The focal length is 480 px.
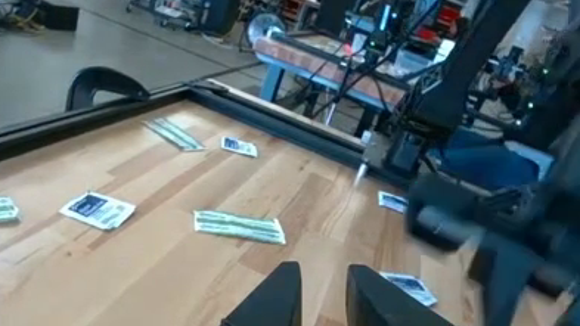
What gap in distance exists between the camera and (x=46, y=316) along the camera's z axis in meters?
0.292

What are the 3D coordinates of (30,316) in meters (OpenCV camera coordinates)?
(-0.162, 0.096, 0.288)

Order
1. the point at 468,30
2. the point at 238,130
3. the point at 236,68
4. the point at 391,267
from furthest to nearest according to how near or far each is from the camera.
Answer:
the point at 236,68 > the point at 238,130 > the point at 468,30 > the point at 391,267

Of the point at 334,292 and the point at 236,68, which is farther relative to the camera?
the point at 236,68

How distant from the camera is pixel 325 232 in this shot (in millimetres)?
529

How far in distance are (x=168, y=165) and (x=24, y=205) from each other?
0.180 metres

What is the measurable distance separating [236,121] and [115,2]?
4.813m

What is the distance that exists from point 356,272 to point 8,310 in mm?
274

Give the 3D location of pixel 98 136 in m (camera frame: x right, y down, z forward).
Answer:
(-0.224, -0.030, 0.561)

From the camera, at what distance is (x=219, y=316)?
343mm

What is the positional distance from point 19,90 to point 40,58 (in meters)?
0.767

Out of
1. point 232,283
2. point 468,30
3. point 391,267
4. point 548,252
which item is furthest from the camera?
point 468,30

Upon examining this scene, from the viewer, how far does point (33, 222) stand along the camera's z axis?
37.6 cm

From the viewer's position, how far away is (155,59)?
14.045 feet

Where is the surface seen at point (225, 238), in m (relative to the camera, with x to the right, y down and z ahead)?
(-0.061, 0.071, 0.445)

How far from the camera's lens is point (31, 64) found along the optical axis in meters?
3.647

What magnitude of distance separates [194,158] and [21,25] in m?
4.389

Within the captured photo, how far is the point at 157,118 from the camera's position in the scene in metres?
0.681

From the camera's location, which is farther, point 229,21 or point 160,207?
point 229,21

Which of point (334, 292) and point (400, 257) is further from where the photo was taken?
point (400, 257)

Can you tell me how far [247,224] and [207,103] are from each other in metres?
0.395

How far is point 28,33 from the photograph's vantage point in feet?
13.966

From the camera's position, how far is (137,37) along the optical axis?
16.103 ft
